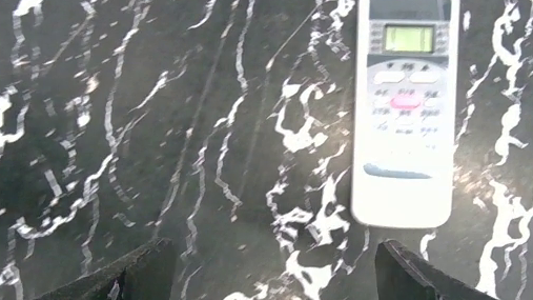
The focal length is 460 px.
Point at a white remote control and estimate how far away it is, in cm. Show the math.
Location: (408, 12)
Edges: (356, 103), (454, 107)
Size in the image = √((454 - 356)² + (107 - 103)²) = 98 px
Real size ≈ 5.4 cm
Distance = focal length · real size / size in the image = 460 · 5.4 / 98 = 25.3 cm
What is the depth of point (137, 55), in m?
0.280
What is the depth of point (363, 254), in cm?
27.0
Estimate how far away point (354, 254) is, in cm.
27.0
